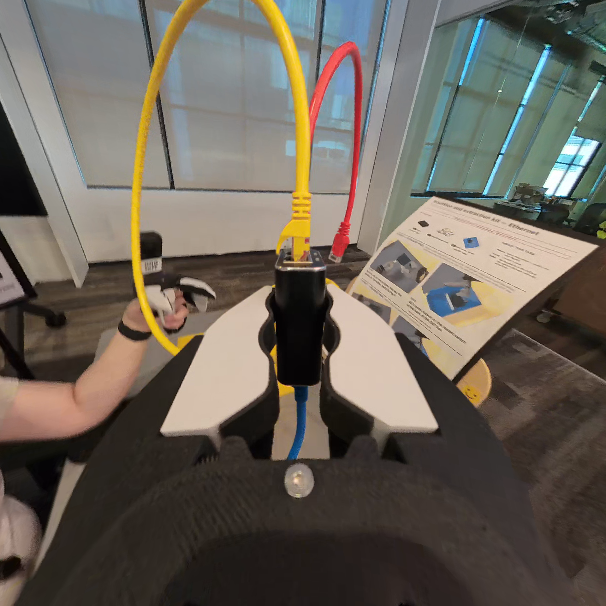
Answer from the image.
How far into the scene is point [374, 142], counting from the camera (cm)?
321.7 cm
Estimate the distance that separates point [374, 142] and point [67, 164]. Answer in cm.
320.3 cm
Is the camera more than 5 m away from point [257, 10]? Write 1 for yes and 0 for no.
0
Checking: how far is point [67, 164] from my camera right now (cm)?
214.9 cm
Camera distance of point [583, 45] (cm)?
371.0 cm
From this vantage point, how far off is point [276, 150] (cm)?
285.6 cm
